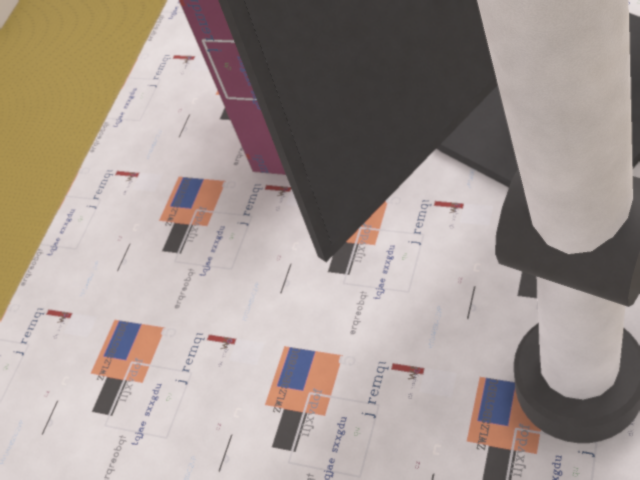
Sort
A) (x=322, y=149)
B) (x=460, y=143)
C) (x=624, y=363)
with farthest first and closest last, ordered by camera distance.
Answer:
(x=460, y=143) > (x=624, y=363) > (x=322, y=149)

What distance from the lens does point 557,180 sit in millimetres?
398

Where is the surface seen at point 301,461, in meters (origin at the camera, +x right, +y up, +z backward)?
(-0.013, -0.161, -0.664)

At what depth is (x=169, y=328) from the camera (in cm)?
75.7

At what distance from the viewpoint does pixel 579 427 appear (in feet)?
1.98

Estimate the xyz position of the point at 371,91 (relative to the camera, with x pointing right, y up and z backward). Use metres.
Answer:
(0.032, 0.092, -0.565)

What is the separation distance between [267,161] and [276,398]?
224 mm

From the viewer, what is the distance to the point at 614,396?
60.6cm

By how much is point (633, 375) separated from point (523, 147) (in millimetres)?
285

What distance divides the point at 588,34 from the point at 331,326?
445mm

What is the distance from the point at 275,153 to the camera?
31.56 inches

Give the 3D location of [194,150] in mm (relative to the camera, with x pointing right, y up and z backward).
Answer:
(-119, 85, -868)

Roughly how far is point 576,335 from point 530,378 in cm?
9.2

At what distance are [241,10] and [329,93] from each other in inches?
3.88

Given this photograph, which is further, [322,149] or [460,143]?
[460,143]

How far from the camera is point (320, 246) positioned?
1.993 ft

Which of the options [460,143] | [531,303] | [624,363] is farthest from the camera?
[460,143]

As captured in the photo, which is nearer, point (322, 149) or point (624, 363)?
point (322, 149)

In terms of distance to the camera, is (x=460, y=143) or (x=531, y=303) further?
(x=460, y=143)

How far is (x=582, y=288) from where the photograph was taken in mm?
484

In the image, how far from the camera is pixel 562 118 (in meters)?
0.35

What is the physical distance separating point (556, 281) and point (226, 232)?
14.77 inches

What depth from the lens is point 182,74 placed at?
93.4cm
